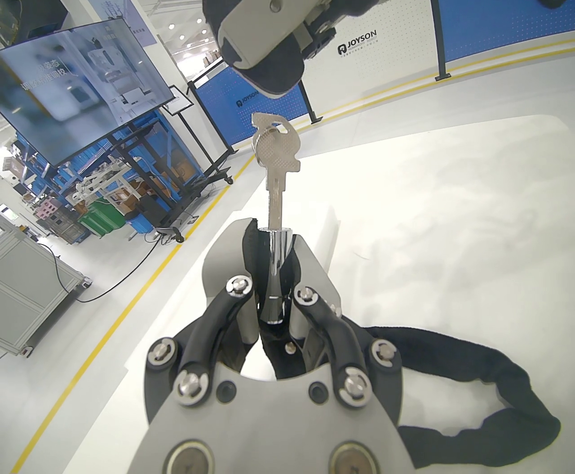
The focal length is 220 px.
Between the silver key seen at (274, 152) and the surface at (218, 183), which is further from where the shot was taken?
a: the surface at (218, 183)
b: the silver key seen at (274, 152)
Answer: a
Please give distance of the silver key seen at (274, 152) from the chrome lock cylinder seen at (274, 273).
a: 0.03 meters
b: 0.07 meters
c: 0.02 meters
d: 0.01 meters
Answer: b
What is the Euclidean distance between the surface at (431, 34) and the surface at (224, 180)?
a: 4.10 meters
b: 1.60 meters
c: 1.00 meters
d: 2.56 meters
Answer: d
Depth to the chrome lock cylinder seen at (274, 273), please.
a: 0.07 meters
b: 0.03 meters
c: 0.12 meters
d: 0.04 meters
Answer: c
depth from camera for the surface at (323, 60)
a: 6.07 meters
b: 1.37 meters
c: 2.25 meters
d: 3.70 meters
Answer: c
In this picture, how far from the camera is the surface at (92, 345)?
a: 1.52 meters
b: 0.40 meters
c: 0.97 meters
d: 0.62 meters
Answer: a
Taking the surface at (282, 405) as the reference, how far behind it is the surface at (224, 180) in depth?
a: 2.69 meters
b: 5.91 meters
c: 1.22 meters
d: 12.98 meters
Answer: a
